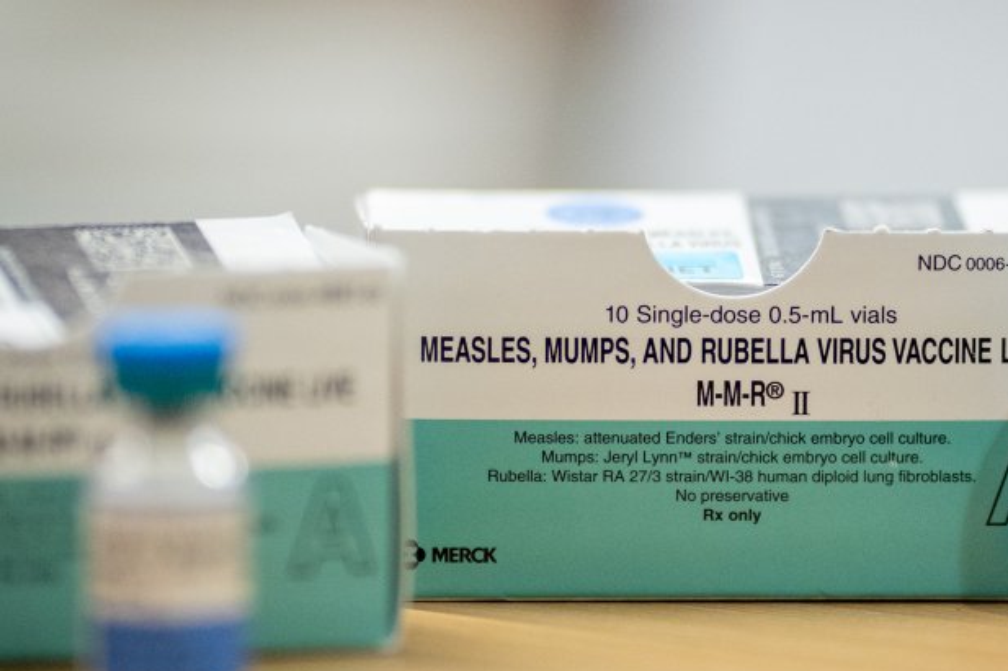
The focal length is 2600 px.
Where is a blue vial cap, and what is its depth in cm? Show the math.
Pixel: (167, 353)
Edge pixels: (97, 353), (232, 350)
Apparent size = √((232 − 97)² + (353 − 350)²) = 135 px
Real size ≈ 1.3 cm
Depth = focal length × real size / apparent size = 2600 × 1.3 / 135 = 25.0 cm
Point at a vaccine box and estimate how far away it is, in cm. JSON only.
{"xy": [732, 392], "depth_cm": 32.3}
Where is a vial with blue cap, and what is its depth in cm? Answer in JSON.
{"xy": [167, 515], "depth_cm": 25.2}
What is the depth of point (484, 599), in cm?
32.7
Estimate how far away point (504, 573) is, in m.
0.33
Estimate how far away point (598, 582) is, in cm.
32.6
